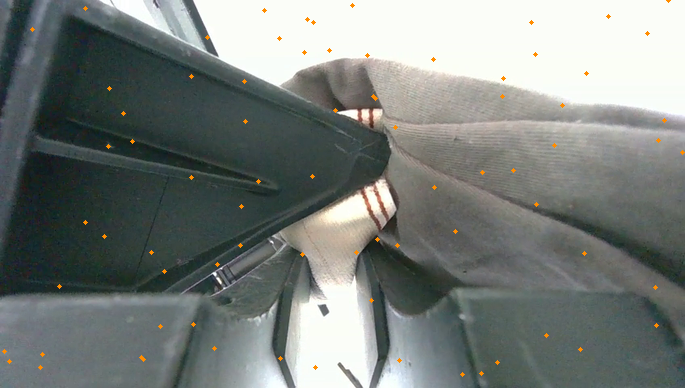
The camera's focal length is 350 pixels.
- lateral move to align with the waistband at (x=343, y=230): right: 4 mm
